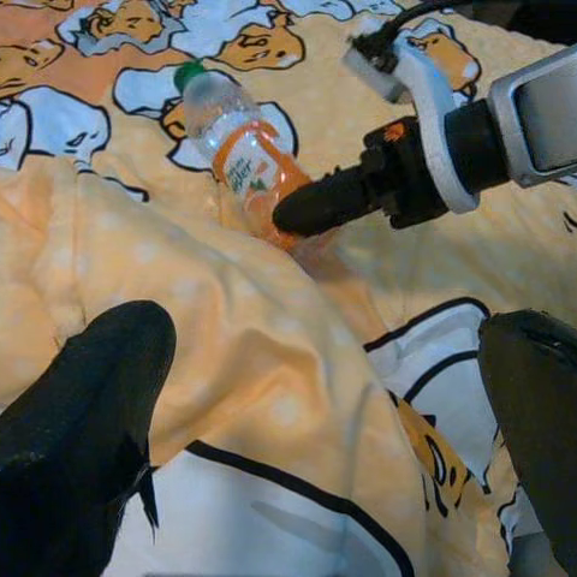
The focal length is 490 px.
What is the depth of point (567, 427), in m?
0.073
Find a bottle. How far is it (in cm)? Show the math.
Location: (227, 129)
Opposite edges: (214, 172), (276, 131)
Apparent size = √((276 − 214)² + (172 − 131)²) = 74 px
Real size ≈ 5.2 cm
Distance = focal length × real size / apparent size = 490 × 5.2 / 74 = 34.4 cm
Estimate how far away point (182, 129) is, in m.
0.458
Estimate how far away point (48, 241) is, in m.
0.222
